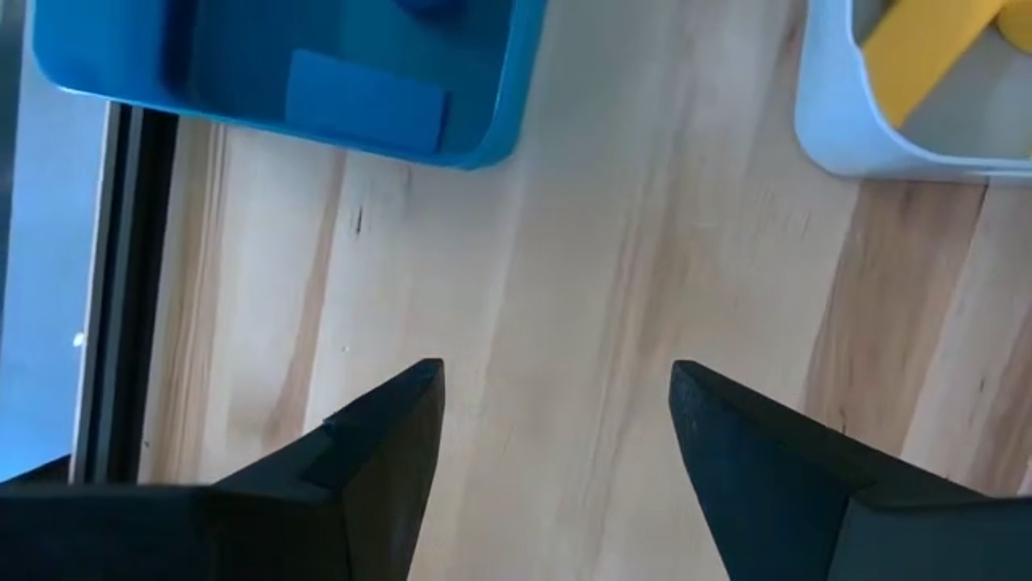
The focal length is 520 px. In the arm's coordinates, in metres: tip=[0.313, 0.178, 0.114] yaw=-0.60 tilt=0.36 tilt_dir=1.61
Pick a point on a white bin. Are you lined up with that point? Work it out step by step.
White bin: pixel (961, 142)
Going straight down, the gripper lands at: (605, 320)
Offset right in the image ≈ 0.134 m
Offset up in the image ≈ 0.071 m
Image right, in the arm's axes = (cos(yaw), sin(yaw)) = (cos(-0.60), sin(-0.60)) = (0.825, -0.565)
Image up, in the arm's axes = (-sin(yaw), cos(yaw)) = (0.565, 0.825)
Move = offset right * image right + offset up * image up = 0.134 * (0.825, -0.565) + 0.071 * (0.565, 0.825) = (0.151, -0.017) m
Target = tip + move = (0.313, 0.178) + (0.151, -0.017) = (0.464, 0.161) m
Distance to move = sqrt(0.151^2 + (-0.017)^2) = 0.152 m
Lined up (within 0.02 m)? 0.152 >= 0.02, so no
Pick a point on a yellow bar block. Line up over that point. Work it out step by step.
Yellow bar block: pixel (929, 29)
Going straight down, the gripper lands at: (605, 320)
Offset right in the image ≈ 0.114 m
Offset up in the image ≈ 0.107 m
Image right, in the arm's axes = (cos(yaw), sin(yaw)) = (cos(-0.60), sin(-0.60)) = (0.825, -0.565)
Image up, in the arm's axes = (-sin(yaw), cos(yaw)) = (0.565, 0.825)
Move = offset right * image right + offset up * image up = 0.114 * (0.825, -0.565) + 0.107 * (0.565, 0.825) = (0.155, 0.024) m
Target = tip + move = (0.313, 0.178) + (0.155, 0.024) = (0.468, 0.202) m
Distance to move = sqrt(0.155^2 + 0.024^2) = 0.157 m
Lined up before moving (within 0.02 m)? 0.157 >= 0.02, so no
